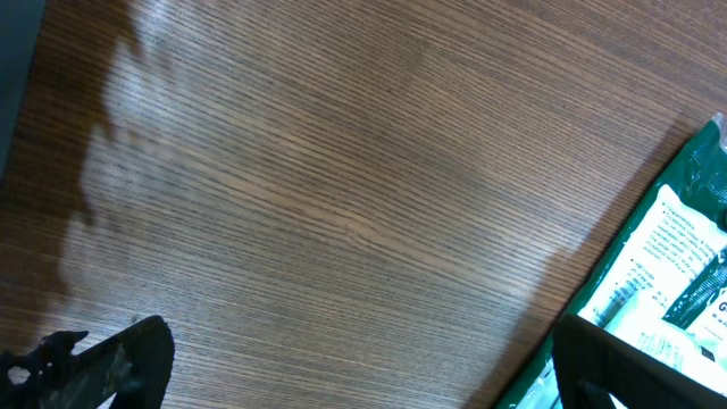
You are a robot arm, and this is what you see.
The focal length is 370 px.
How far does the point at (331, 215) lie from the point of view of this shot, in centimetres? Format: JSON
Answer: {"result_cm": 17}
How far does the point at (391, 366) lie from the point of view of this shot, in centimetres? Format: JSON
Answer: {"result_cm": 19}
How far does the point at (633, 117) lie from the point of view of this shot, in centimetres? Format: JSON
Answer: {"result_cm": 20}
How far does the point at (416, 253) lie from the point of view of this shot, in centimetres? Format: JSON
Answer: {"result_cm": 18}
How far does the point at (379, 298) lie from the point of view of this shot, in centimetres? Format: JSON
Answer: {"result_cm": 18}
How far does the point at (51, 86) lie from the point of view of this shot, in centimetres? Format: JSON
Answer: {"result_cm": 15}
How far into the scene is the point at (482, 99), counting from the camera, in centimetres? Format: JSON
Answer: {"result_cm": 18}
I'm wondering how far the point at (416, 253) is from the point at (391, 366). [centimetres] Format: JSON
Answer: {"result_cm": 6}
